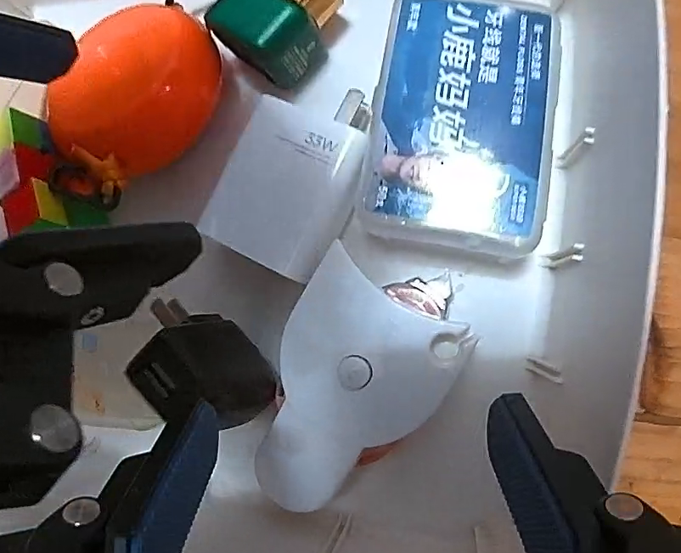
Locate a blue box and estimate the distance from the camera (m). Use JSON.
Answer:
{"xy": [466, 120], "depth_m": 0.153}

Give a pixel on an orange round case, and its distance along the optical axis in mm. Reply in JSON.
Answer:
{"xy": [135, 90], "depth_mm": 168}

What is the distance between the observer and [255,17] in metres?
0.169

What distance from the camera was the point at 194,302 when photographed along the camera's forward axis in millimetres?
203

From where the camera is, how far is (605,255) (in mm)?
122

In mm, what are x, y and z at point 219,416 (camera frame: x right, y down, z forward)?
(-37, 42, 152)

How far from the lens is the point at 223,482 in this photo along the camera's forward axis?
19.6cm

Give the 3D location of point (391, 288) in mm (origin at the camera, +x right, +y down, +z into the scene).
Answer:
(18, 4, 184)

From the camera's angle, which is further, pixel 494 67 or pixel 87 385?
pixel 87 385

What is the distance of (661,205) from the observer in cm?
9.3

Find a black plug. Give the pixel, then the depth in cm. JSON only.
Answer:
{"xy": [203, 362], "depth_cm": 14.8}

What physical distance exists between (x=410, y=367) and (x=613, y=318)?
0.198 feet

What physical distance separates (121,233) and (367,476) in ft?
0.434

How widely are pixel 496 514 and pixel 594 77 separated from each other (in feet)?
0.512

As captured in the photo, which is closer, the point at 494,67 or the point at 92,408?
the point at 494,67

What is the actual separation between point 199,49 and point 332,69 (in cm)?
5.4

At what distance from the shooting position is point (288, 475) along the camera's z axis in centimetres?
15.6

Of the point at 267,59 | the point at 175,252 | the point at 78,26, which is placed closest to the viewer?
the point at 175,252

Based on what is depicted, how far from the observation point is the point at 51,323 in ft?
0.242

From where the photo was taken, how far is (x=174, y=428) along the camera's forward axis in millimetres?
99
